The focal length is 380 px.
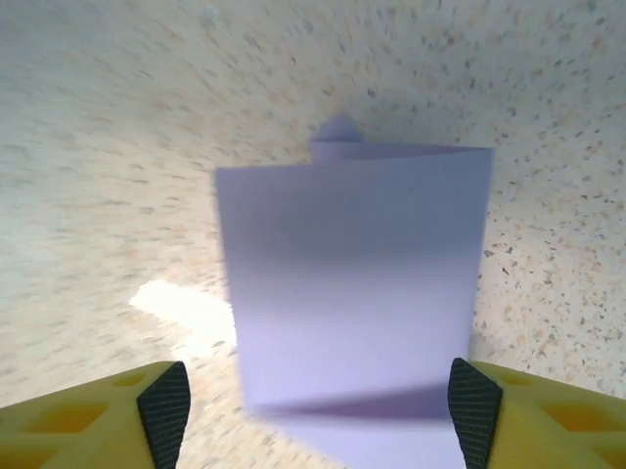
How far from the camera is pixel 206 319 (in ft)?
0.654

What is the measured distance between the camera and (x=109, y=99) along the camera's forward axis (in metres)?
0.185

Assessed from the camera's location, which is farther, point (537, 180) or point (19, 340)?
point (19, 340)

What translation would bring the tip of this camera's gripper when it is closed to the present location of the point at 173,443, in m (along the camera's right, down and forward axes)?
(-0.033, 0.011, -0.008)

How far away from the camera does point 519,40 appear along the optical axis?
166 millimetres

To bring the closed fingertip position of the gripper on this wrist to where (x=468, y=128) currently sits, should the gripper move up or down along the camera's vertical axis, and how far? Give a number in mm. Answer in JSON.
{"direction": "up", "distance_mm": 85}

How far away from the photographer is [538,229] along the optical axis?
0.178 meters

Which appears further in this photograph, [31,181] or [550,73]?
[31,181]

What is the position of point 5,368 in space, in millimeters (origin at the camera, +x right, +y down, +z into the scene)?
(-175, 74, 214)

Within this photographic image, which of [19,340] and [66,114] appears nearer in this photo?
[66,114]

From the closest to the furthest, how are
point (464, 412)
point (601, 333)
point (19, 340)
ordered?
point (464, 412)
point (601, 333)
point (19, 340)

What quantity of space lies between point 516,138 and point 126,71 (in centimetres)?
18.6

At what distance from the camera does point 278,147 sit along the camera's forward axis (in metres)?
0.182

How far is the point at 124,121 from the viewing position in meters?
0.186

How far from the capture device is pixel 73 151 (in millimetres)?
191

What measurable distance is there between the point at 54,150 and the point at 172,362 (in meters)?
0.161

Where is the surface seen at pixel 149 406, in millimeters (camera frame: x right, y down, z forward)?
(-32, 33, 73)

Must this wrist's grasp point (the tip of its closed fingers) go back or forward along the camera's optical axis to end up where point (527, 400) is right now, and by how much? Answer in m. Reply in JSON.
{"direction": "back", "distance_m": 0.025}

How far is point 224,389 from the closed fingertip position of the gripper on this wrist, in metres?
0.131

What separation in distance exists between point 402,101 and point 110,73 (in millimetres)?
140

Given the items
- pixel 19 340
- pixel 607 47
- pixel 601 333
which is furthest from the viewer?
pixel 19 340

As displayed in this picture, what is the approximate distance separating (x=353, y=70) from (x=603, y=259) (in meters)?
0.146

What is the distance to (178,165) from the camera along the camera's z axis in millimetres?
187

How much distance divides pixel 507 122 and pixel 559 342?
0.360ft

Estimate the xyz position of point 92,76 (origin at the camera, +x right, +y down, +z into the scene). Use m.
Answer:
(-0.108, -0.079, 0.184)

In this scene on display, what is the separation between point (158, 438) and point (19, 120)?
0.626 feet

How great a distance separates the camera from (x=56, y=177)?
0.194 meters
